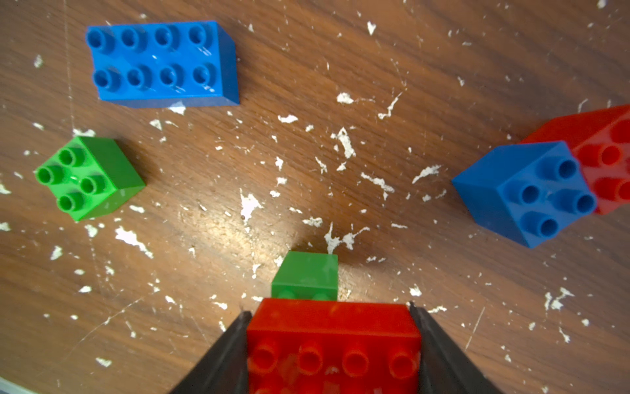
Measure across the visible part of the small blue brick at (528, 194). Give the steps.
Actual size ≈ 4.9 cm
Edge pixels: (498, 147), (555, 235)
Size in pixels = √((555 - 498)² + (235 - 147)²) = 105 px
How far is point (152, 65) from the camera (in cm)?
10.7
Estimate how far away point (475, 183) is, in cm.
10.9
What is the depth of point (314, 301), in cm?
9.2
